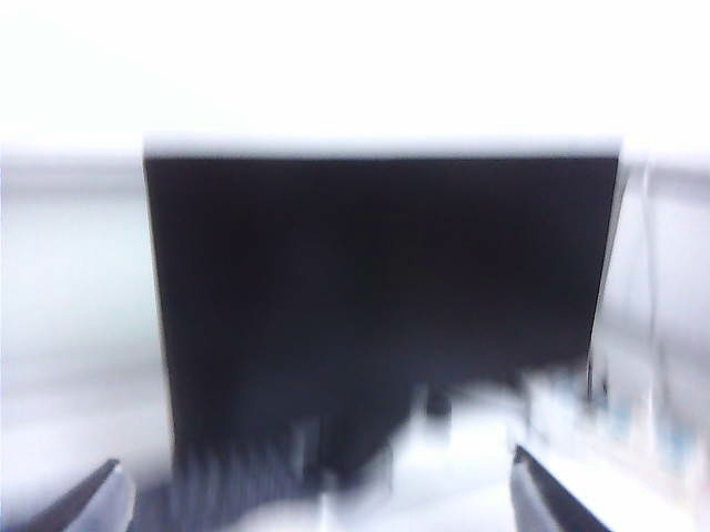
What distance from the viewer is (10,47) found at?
40.8 cm

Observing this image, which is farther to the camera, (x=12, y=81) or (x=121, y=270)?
(x=121, y=270)

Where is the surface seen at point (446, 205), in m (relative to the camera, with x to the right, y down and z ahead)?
(0.083, -0.063, 0.510)

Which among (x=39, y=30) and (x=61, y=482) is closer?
(x=39, y=30)

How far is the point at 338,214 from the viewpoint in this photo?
0.463m

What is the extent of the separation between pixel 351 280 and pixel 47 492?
0.395 metres

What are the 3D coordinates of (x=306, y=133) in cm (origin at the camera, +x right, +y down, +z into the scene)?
(-6.0, -14.0, 52.8)

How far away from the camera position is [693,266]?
739 millimetres

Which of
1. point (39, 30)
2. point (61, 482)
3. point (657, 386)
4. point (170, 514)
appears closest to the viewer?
point (39, 30)

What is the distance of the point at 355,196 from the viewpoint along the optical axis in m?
0.465

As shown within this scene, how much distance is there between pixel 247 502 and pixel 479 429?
1.049 feet

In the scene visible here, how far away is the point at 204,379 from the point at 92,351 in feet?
0.710

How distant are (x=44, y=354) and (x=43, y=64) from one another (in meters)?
0.325

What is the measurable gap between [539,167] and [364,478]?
0.395 meters

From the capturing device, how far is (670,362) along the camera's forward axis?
0.781m

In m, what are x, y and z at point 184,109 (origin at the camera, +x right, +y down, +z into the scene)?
(-0.167, -0.148, 0.471)

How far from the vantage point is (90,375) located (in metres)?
0.604

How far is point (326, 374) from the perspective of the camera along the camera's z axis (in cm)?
52.1

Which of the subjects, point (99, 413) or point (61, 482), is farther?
point (99, 413)

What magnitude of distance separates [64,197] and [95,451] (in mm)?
301

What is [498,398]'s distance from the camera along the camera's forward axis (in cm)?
74.7

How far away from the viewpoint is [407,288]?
52.5 centimetres

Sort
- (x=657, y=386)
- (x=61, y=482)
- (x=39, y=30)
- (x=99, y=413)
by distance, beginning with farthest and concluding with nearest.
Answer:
(x=657, y=386), (x=99, y=413), (x=61, y=482), (x=39, y=30)
